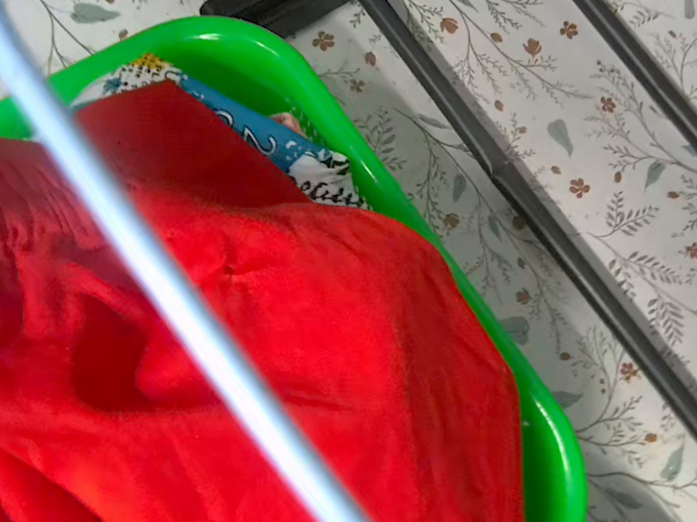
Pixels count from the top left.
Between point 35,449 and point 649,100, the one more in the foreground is point 35,449.
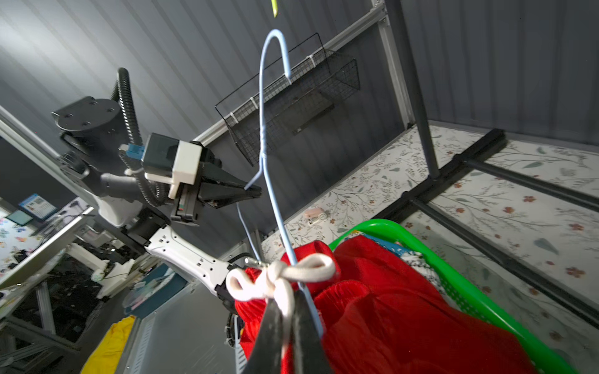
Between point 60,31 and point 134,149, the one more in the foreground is point 134,149.
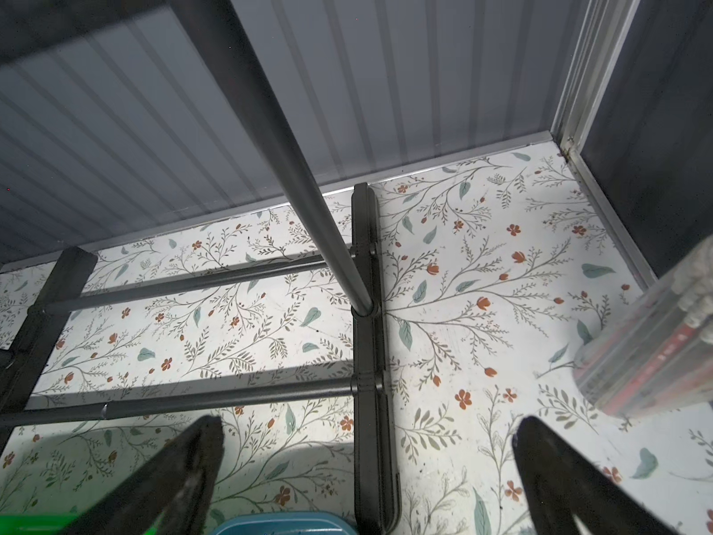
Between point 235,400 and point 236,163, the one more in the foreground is point 235,400.
